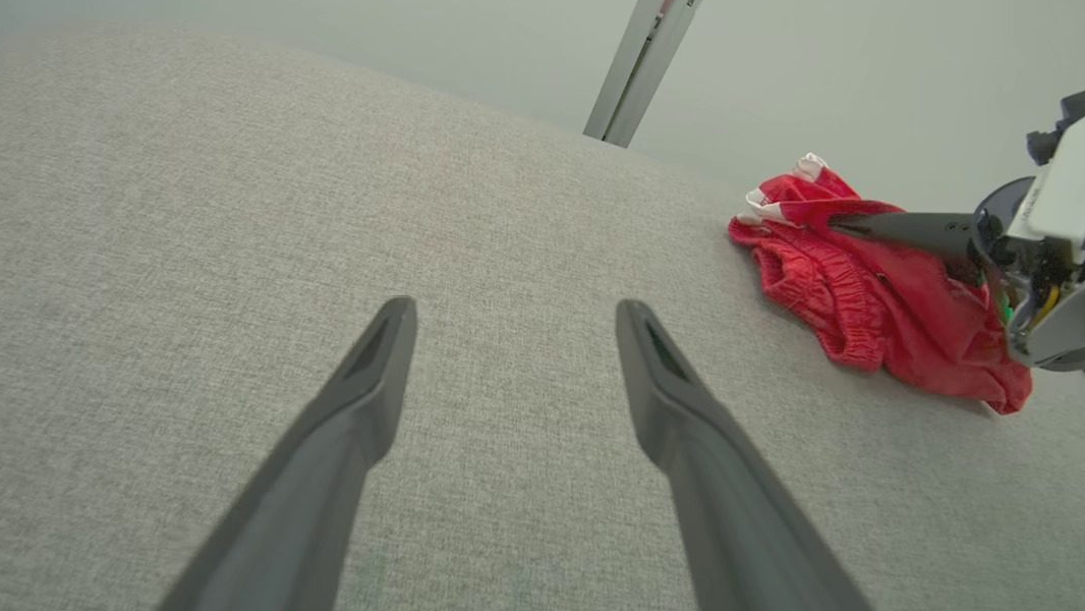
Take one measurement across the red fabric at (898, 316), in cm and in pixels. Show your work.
True size ≈ 20.1 cm
Edges: (762, 185), (999, 413)
Size in pixels = √((999 − 762)² + (413 − 185)²) = 329 px
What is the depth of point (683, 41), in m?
0.672
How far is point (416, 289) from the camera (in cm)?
23.2
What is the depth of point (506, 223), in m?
0.288
